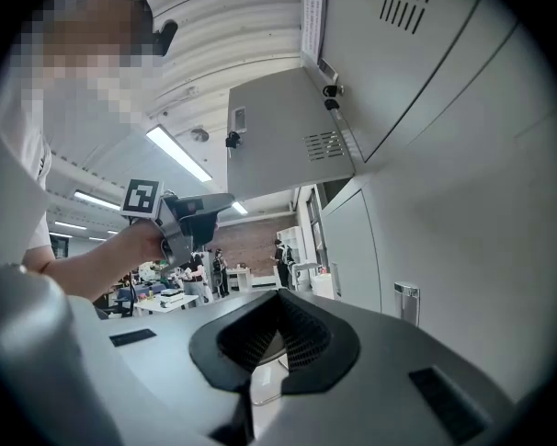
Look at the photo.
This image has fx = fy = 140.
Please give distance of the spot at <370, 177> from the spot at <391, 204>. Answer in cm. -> It's about 5.5 centimetres.
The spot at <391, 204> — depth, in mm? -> Somewhere near 151 millimetres.
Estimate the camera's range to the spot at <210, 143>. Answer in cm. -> Close to 175.0 centimetres.
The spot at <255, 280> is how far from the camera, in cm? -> The depth is 399.4 centimetres.
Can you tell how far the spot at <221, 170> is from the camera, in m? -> Approximately 2.437 metres.
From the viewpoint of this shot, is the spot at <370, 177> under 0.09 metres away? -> no
